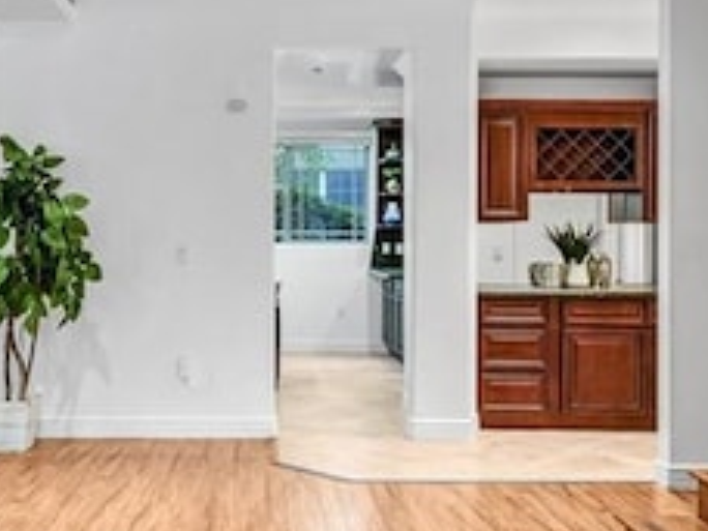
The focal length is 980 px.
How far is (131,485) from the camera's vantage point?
4.95 metres

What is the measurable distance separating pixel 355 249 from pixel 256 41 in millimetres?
4713

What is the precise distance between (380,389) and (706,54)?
4028mm

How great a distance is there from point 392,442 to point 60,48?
125 inches

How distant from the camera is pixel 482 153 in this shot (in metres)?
7.05

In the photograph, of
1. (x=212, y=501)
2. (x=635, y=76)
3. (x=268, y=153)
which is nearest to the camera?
(x=212, y=501)

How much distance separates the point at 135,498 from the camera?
4.73 meters

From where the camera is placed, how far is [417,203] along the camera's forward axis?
6118 millimetres

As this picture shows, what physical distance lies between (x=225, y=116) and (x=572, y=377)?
2.83 metres

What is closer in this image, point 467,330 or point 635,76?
point 467,330

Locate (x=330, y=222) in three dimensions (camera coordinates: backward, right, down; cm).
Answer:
(-1062, -28, -49)

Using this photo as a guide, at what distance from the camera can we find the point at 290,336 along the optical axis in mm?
10457

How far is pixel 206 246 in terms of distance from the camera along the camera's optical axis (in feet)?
19.7

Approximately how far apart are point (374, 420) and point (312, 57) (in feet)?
8.44

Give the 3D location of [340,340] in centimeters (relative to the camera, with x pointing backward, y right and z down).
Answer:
(-1049, -18, 77)

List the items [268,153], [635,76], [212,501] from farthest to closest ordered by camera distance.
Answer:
[635,76], [268,153], [212,501]

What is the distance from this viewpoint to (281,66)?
764cm

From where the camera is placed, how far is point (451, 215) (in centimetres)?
612

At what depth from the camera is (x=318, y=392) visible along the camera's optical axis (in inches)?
312

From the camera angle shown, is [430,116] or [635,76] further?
[635,76]

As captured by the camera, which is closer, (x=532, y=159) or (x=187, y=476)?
(x=187, y=476)

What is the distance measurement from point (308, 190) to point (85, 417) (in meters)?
5.10

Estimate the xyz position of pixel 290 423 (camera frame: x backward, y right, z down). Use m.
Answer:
(-6.71, -0.45, 1.06)
